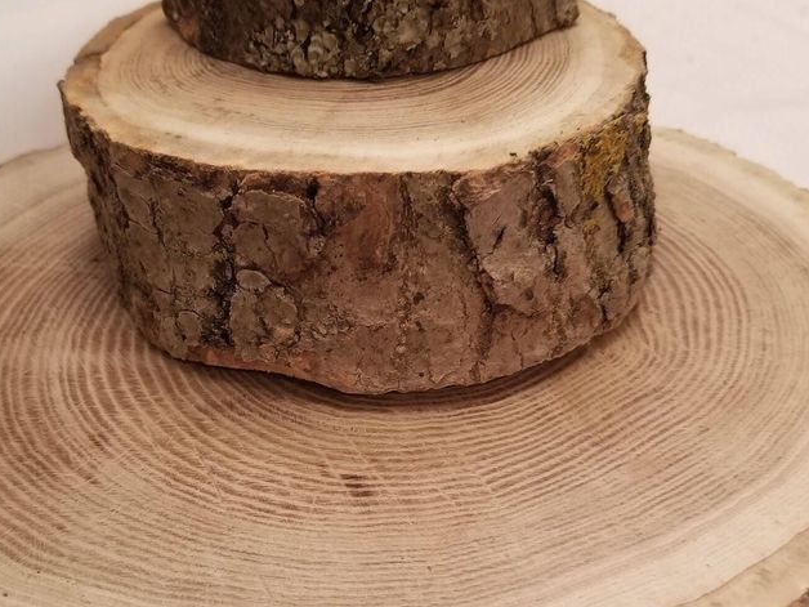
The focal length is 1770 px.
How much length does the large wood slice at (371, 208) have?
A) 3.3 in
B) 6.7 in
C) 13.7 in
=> B
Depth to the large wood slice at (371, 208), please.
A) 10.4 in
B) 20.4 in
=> B
